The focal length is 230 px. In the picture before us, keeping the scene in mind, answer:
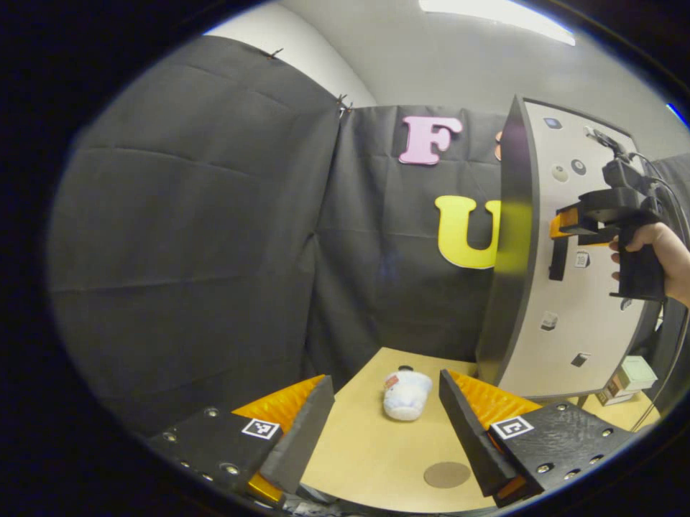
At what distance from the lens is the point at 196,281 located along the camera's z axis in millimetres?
607

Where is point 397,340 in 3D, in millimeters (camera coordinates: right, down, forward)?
(223, 416, 936)

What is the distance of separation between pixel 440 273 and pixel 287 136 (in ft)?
2.994

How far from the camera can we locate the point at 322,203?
103.0cm

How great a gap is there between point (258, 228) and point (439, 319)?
80.8 cm

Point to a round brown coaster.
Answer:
(445,474)

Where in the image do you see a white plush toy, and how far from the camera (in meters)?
(406, 393), 0.468 meters

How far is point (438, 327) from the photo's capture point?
2.792 ft

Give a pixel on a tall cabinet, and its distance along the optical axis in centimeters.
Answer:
[511, 244], 45.8 centimeters

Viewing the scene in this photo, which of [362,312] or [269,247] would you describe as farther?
[362,312]

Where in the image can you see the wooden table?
(366, 452)

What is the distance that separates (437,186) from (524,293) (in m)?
0.691

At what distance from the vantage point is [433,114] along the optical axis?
0.879 meters

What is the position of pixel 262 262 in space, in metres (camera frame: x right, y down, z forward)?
(-0.306, 0.015, 0.812)

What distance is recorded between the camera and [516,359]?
1.080 feet

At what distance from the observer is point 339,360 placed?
1.022 m

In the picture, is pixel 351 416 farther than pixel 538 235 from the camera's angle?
Yes

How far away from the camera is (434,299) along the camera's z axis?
0.853m

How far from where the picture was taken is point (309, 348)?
105.8cm

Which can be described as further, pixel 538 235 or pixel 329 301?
pixel 329 301

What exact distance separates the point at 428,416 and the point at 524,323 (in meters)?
0.405
